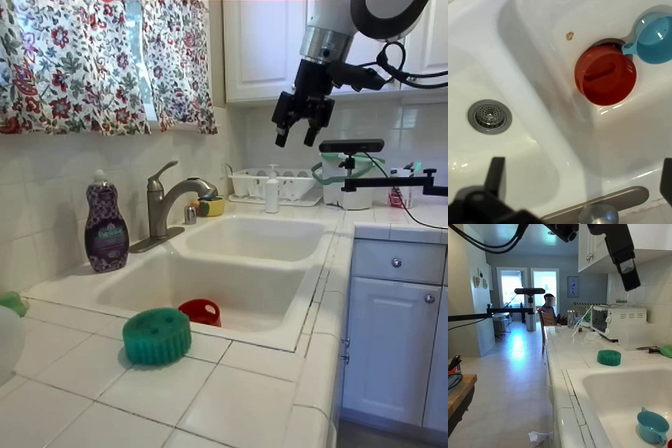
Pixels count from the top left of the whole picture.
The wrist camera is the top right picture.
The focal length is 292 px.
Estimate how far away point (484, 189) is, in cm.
12.0
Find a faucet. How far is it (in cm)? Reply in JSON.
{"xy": [600, 220], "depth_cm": 40.2}
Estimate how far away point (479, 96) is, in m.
0.706
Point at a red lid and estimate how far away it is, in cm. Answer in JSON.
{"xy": [605, 76], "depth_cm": 66.4}
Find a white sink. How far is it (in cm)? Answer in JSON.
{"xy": [533, 93], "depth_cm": 51.0}
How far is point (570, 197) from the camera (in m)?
0.660
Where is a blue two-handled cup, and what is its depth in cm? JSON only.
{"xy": [663, 40], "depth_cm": 59.8}
